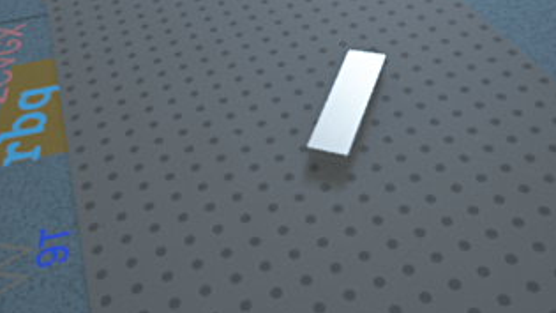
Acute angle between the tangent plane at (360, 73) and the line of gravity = 90°
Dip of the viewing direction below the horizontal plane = 49°
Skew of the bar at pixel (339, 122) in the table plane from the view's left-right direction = 69°
